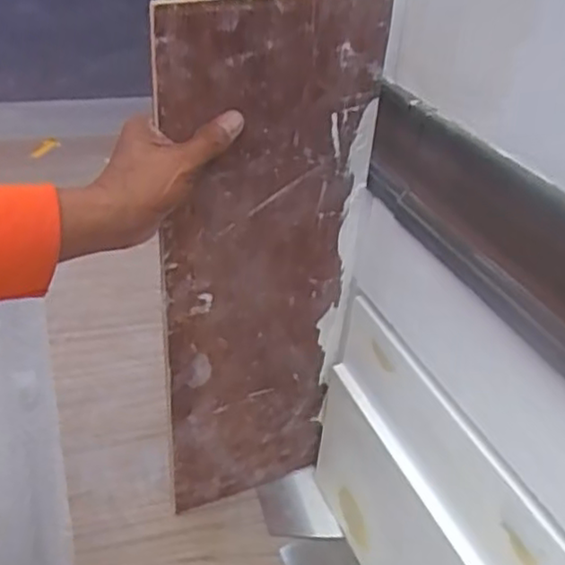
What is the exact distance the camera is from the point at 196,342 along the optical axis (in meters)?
0.647

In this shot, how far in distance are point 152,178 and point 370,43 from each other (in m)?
0.211

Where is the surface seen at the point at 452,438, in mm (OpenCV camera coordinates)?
(139, 129, 564)

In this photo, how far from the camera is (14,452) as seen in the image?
82.9 centimetres

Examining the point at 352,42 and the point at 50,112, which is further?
the point at 50,112

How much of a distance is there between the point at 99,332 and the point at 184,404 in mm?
408

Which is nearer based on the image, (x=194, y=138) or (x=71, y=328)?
(x=194, y=138)

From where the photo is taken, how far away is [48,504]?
770mm

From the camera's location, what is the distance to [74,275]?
1218 millimetres

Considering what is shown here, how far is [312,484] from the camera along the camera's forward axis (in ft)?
2.764

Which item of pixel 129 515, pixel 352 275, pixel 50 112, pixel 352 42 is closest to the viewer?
pixel 352 42

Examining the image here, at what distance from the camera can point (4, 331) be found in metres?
1.023

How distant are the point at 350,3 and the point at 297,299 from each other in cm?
27.2

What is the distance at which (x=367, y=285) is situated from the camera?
0.677m

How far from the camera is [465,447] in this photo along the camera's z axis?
0.548m

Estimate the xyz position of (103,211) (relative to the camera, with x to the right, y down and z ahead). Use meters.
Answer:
(-0.130, -0.052, 0.489)

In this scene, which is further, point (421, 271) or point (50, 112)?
point (50, 112)

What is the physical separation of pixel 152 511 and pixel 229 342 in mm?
258

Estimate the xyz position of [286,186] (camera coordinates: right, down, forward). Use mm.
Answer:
(3, -83, 596)

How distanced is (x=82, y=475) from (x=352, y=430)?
33.6cm

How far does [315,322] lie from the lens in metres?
0.706

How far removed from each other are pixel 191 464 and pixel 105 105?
1305mm

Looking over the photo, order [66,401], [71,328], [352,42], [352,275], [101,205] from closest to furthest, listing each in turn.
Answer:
1. [101,205]
2. [352,42]
3. [352,275]
4. [66,401]
5. [71,328]
